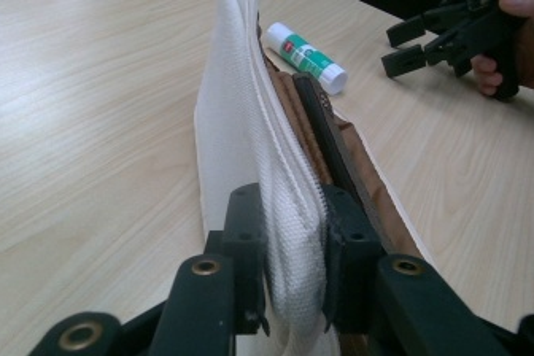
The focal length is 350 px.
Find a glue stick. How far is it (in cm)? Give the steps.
Pixel: (304, 58)
Edges: (298, 68), (313, 48)
Size in pixels = √((313 - 298)² + (68 - 48)²) = 25 px
Actual size ≈ 2.3 cm
Distance from the camera = focal length × actual size / size in pixels = 350 × 2.3 / 25 = 32.2 cm
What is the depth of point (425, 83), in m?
0.379
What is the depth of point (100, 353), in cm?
5.2
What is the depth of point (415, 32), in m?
0.406
